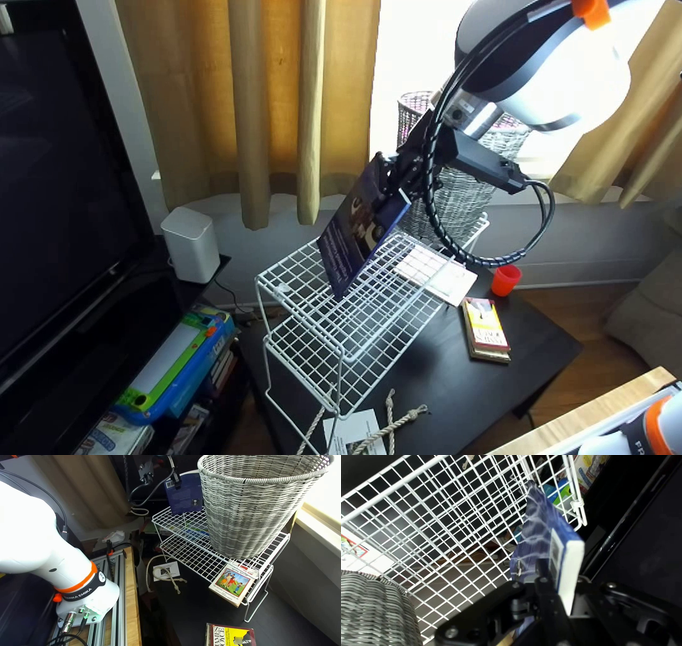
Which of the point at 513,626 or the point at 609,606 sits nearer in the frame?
the point at 609,606

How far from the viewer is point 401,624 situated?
0.738 ft

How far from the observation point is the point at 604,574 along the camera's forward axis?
30.98 inches

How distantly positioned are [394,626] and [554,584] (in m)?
0.190

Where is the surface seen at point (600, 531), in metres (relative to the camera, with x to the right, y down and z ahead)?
(0.423, -0.092, 0.941)

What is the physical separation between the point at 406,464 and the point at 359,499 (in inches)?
6.18

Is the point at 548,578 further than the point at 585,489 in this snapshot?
No

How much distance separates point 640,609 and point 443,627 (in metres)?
0.098

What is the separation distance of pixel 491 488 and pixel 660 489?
0.623 metres

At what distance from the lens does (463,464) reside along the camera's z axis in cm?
56.0

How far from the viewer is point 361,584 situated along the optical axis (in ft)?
0.786

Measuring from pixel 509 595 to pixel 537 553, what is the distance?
0.075 meters

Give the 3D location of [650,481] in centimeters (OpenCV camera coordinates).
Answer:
(52.9, -26.6, 74.9)

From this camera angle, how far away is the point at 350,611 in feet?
0.648

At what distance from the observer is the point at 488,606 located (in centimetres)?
10.0

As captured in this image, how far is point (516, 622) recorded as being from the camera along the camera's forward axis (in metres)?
0.121

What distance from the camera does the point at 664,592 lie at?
0.670 metres

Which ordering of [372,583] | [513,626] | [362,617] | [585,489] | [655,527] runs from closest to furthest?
1. [513,626]
2. [362,617]
3. [372,583]
4. [655,527]
5. [585,489]

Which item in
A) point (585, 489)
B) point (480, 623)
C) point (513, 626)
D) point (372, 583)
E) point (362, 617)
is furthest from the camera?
point (585, 489)

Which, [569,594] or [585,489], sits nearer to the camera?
[569,594]

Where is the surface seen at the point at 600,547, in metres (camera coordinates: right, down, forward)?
(0.370, -0.010, 0.812)

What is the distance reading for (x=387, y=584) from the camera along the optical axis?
27.2cm

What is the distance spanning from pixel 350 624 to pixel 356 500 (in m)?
0.483
